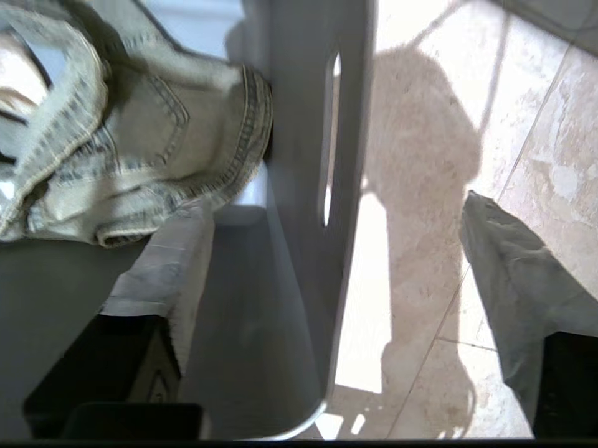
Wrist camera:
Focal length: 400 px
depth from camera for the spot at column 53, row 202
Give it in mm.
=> 323
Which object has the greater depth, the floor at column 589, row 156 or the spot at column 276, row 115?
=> floor at column 589, row 156
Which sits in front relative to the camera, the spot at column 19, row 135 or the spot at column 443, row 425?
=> spot at column 19, row 135
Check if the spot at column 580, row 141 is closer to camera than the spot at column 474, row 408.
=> Yes.
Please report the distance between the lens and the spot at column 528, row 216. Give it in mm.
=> 513
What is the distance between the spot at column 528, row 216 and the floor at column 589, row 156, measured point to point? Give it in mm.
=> 106
